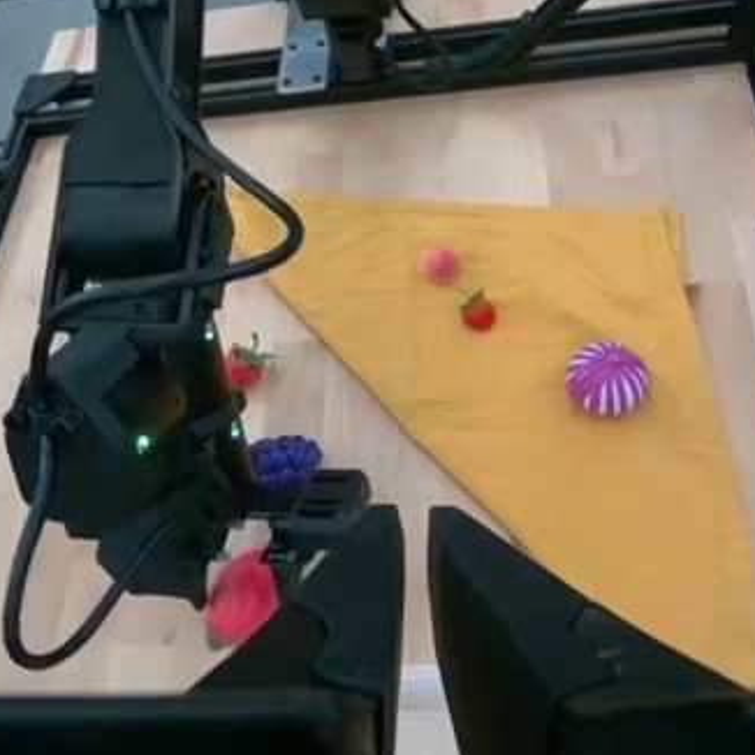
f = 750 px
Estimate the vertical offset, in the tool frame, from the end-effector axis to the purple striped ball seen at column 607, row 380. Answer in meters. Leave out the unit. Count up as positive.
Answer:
-0.100
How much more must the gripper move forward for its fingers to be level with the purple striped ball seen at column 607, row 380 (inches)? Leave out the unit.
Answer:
15.7
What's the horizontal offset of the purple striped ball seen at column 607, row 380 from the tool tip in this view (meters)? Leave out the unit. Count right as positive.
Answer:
0.168
